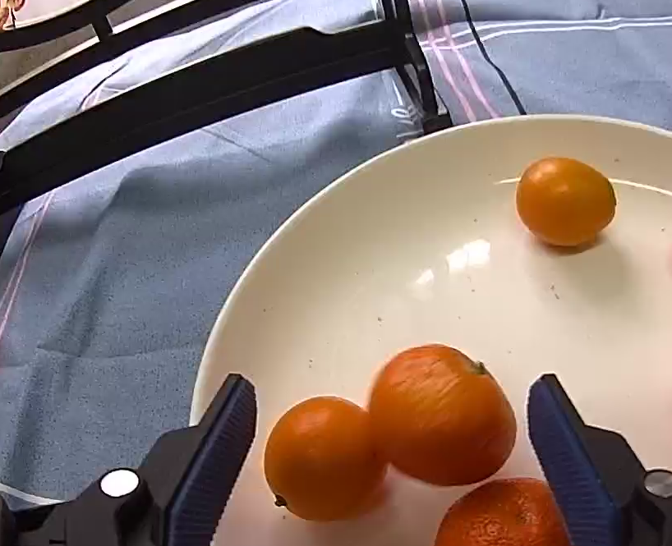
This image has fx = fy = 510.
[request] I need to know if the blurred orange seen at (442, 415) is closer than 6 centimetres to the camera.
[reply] No
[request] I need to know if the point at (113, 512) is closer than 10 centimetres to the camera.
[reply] Yes
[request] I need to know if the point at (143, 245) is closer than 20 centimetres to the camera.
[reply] No
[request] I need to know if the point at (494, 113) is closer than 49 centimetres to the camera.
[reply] Yes
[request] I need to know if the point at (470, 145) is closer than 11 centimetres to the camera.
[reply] No
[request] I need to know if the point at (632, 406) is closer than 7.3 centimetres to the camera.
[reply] No
